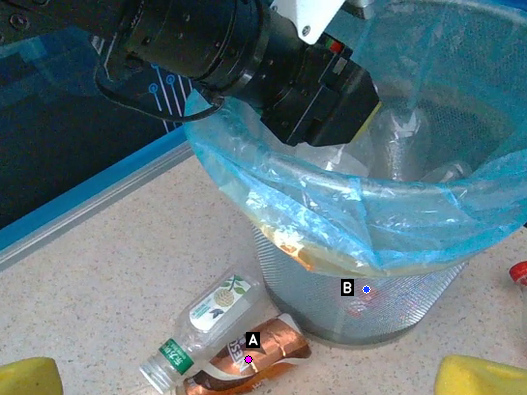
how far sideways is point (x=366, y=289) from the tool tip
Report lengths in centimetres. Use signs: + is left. -10.3
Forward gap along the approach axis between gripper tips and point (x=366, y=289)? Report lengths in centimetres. 19.7
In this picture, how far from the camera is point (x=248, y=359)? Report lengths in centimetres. 38.4
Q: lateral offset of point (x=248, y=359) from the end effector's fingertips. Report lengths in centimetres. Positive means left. -0.5
